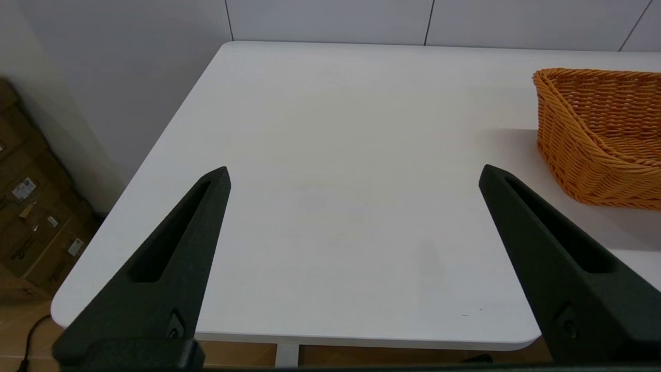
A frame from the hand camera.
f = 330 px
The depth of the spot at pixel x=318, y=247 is 32.9 cm.
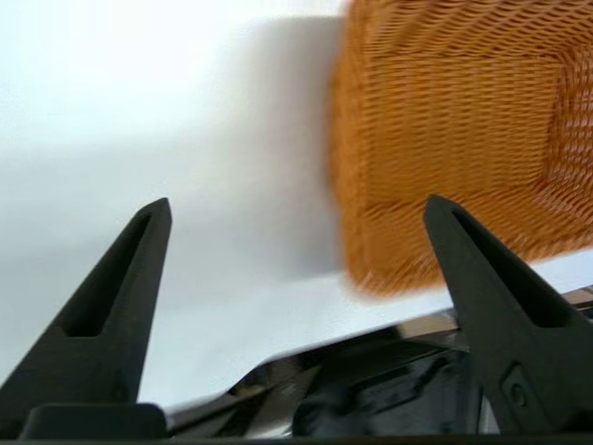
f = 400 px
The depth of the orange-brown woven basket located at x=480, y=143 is 35.8 cm.
